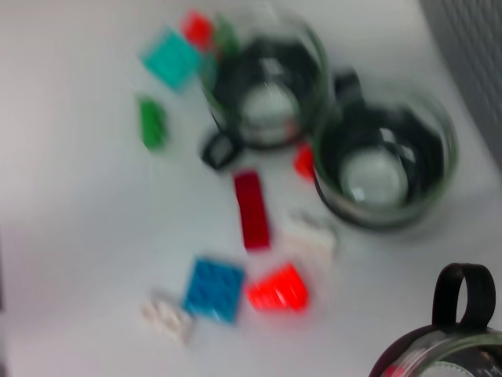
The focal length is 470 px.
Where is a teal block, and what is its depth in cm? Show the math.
Location: (173, 60)
Edges: (156, 43), (190, 78)
Size in the image = √((190 - 156)² + (78 - 43)²) = 49 px
True size ≈ 3.3 cm
Depth = focal length × true size / size in the image = 470 × 3.3 / 49 = 31.7 cm
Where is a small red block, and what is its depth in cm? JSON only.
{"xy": [196, 25], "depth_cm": 33.8}
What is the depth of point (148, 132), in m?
0.31
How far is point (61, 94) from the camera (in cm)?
34.3
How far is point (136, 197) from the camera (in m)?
0.31
